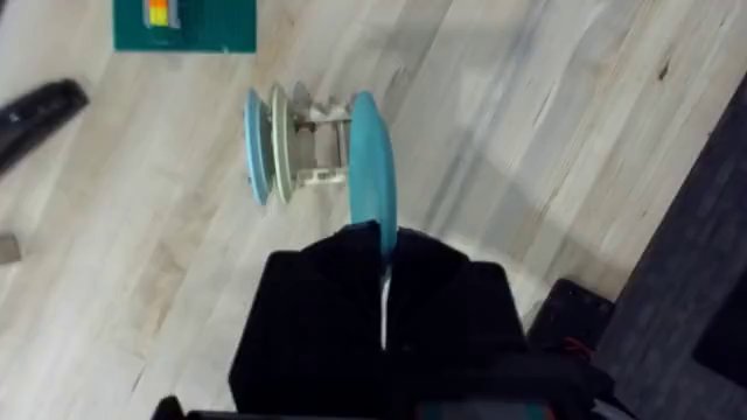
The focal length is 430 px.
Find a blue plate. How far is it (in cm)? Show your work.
Location: (255, 112)
Opposite edges: (252, 89), (264, 205)
Apparent span = sqrt((264 - 252)**2 + (205 - 89)**2) = 117 px
Real span ~ 10.4 cm
Depth = focal length * real span / apparent span = 430 * 10.4 / 117 = 38.2 cm
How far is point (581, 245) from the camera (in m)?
0.471
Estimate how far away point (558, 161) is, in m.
0.462
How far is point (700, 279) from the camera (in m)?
1.287
